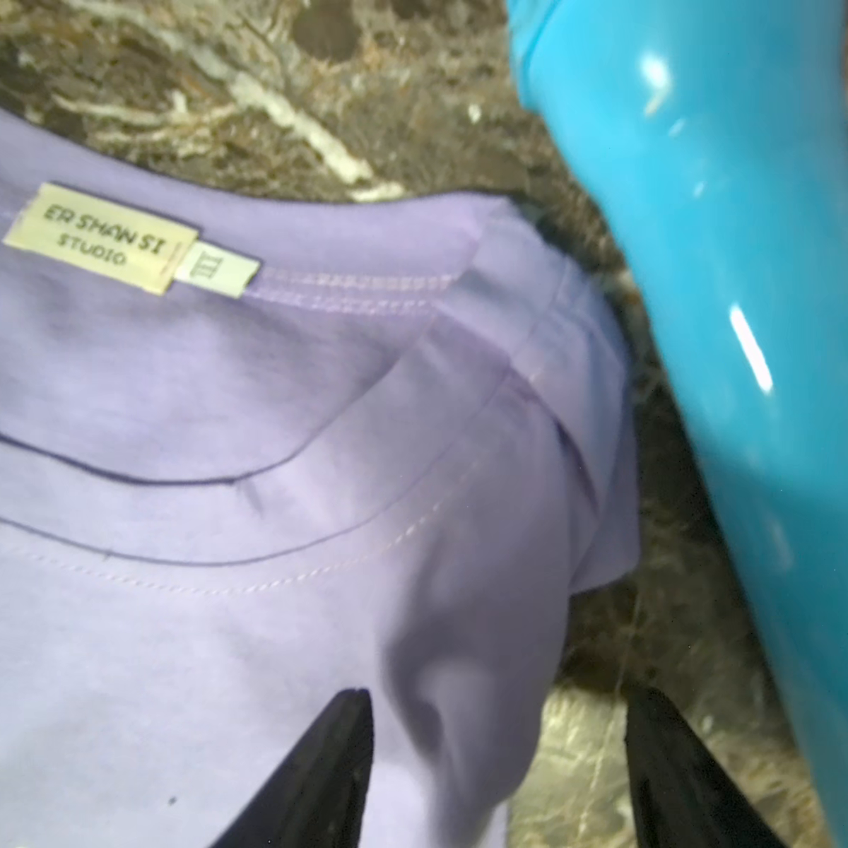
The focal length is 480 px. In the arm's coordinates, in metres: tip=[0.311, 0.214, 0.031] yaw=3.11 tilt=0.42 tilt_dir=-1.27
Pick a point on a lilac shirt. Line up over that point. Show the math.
Lilac shirt: pixel (185, 510)
Where the gripper would land: (500, 682)
Offset right in the image ~ -0.070 m
Offset up in the image ~ 0.034 m
Image right, in the arm's axes = (cos(yaw), sin(yaw)) = (cos(3.11), sin(3.11)) = (-1.000, 0.032)
Image up, in the arm's axes = (-sin(yaw), cos(yaw)) = (-0.032, -1.000)
Move = offset right * image right + offset up * image up = -0.070 * (-1.000, 0.032) + 0.034 * (-0.032, -1.000) = (0.069, -0.036) m
New position = tip + move = (0.311, 0.214) + (0.069, -0.036) = (0.380, 0.178) m
Length of the move = sqrt(0.069**2 + (-0.036)**2) = 0.078 m
Already lined up (within 0.02 m)? 0.078 >= 0.02, so no
